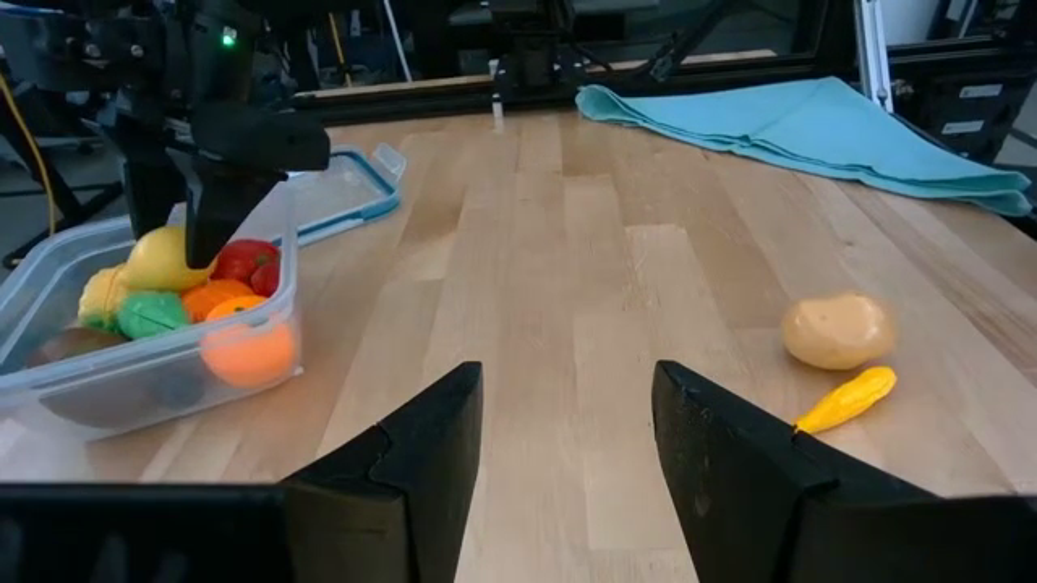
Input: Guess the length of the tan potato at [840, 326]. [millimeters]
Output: 57 millimeters
